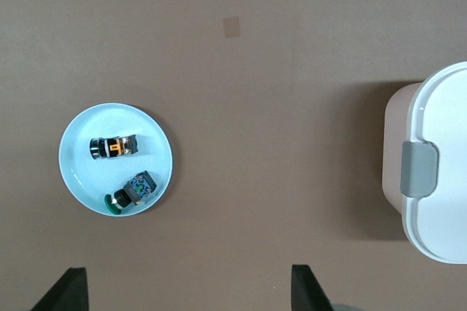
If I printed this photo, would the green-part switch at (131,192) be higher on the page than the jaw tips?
yes
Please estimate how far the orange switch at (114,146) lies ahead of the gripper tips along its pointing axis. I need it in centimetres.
36.7cm
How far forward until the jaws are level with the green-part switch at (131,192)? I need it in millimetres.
376mm
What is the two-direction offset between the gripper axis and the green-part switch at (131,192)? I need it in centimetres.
left by 11.9cm, down by 5.1cm
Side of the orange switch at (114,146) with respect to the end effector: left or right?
left
